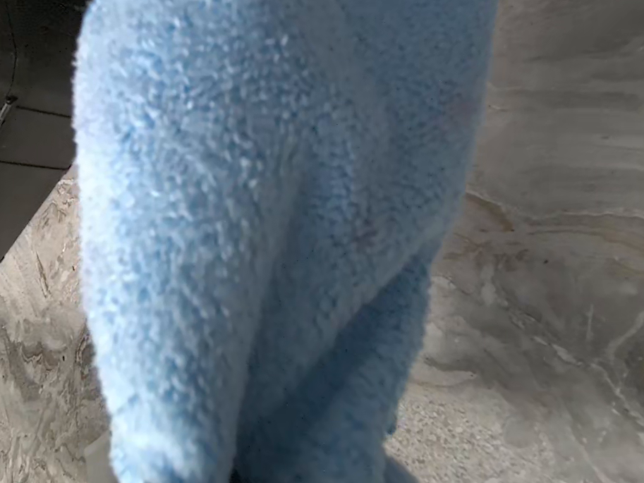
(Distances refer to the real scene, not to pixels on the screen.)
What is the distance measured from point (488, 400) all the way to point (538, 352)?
2.8 cm

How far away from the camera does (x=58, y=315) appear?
437mm

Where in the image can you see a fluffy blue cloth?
[271,156]

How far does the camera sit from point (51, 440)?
43.7 cm

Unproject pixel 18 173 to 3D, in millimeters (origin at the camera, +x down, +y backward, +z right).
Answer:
(-59, -386, -282)

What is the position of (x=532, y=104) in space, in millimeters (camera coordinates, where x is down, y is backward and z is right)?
(-55, -223, 84)

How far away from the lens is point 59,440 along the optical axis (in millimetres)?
428

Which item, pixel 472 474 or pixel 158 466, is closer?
pixel 158 466

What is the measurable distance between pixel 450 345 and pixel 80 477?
14.05 inches

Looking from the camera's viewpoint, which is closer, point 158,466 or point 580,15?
point 158,466

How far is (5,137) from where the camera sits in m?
0.335

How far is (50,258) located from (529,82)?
1.446 ft

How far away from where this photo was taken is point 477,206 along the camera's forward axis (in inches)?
9.21

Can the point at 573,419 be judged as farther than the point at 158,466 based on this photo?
Yes

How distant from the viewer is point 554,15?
219 millimetres

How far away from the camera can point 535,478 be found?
222mm

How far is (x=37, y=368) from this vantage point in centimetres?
45.9

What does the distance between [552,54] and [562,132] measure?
3.1 cm
